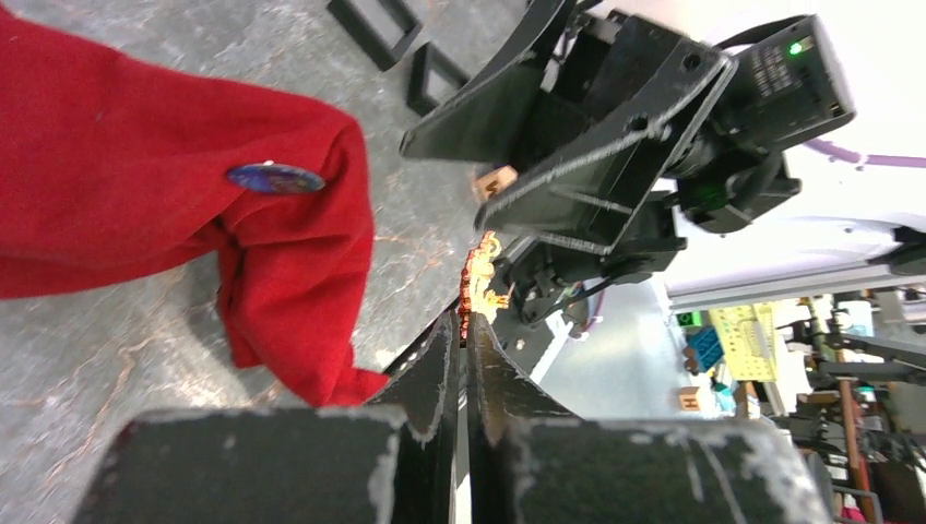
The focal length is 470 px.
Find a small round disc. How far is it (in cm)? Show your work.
Pixel: (275, 178)
Edge pixels: (226, 174), (323, 180)
Span in the image = sqrt((323 - 226)^2 + (180 - 174)^2) = 97 px
Real span ≈ 4.2 cm
Depth = focal length * real span / span in the image = 470 * 4.2 / 97 = 20.4 cm
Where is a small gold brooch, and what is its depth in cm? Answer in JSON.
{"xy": [477, 286], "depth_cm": 15.3}
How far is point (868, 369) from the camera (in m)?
1.17
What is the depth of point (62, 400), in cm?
22.0
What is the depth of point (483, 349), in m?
0.11
